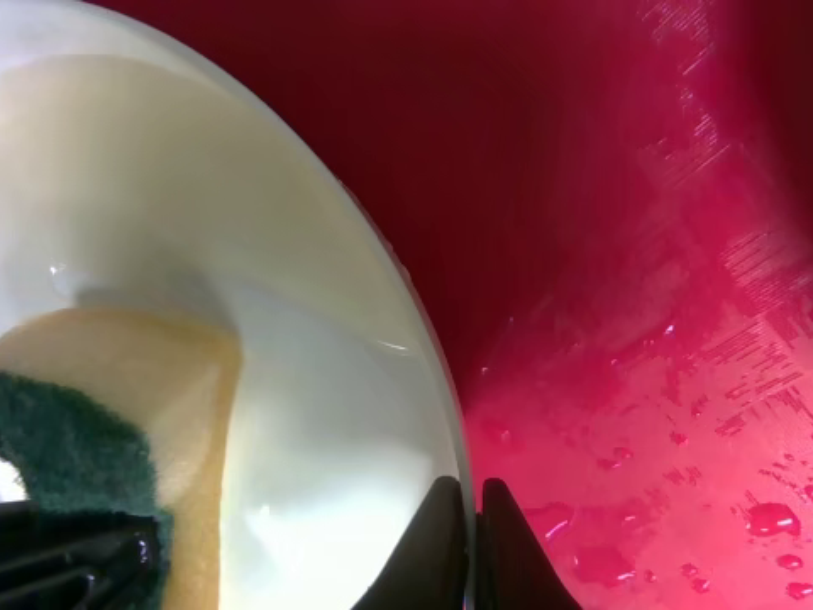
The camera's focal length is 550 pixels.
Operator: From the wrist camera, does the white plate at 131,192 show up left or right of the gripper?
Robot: Left.
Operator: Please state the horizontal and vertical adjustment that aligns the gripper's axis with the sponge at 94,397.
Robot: Left: 68mm, up: 14mm.
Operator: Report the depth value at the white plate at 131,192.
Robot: 119mm.
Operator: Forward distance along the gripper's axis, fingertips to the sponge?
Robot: 11mm.
